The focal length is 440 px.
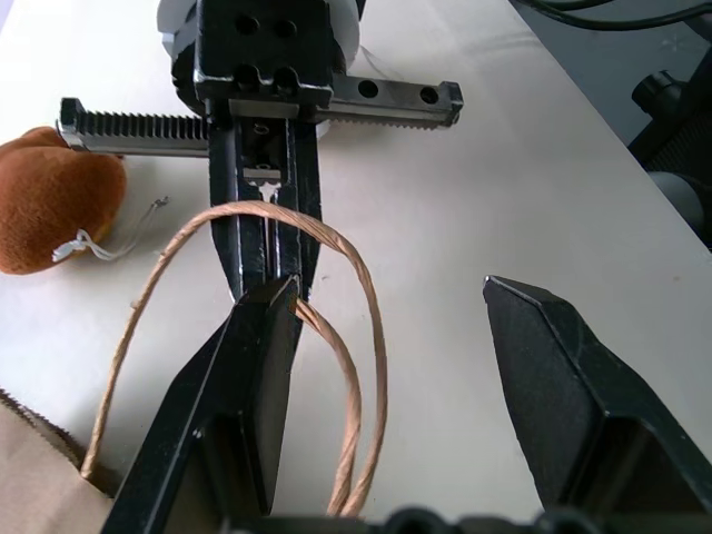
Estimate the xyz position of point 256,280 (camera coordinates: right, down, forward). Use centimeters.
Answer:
(-2.6, 0.2, 11.8)

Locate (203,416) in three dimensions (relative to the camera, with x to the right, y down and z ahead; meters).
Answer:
(-0.021, 0.020, 0.060)

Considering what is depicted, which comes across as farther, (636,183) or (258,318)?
(636,183)

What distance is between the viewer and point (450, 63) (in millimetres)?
261

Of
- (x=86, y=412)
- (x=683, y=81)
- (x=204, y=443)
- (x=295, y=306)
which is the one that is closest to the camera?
(x=204, y=443)

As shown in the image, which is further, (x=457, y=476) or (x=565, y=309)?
(x=457, y=476)

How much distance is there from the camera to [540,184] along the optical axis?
20.9 cm

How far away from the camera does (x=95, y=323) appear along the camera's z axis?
19.3cm

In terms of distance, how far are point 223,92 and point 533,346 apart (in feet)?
0.32

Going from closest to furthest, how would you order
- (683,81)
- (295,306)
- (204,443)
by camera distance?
(204,443)
(295,306)
(683,81)

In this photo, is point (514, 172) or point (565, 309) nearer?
point (565, 309)

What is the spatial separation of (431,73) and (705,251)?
0.17 metres

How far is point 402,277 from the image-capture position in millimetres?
190

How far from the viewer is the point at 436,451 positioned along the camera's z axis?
0.15 metres

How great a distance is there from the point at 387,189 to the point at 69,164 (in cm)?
14.7

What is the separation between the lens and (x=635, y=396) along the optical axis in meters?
0.06

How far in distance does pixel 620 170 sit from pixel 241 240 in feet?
0.60

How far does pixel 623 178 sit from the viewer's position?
0.673ft

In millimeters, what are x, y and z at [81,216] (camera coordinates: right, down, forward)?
(-126, -26, 203)

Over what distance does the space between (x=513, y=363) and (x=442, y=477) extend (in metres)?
0.08

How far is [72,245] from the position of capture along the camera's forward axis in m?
0.20

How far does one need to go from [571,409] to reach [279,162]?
102mm

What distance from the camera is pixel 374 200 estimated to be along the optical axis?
214mm
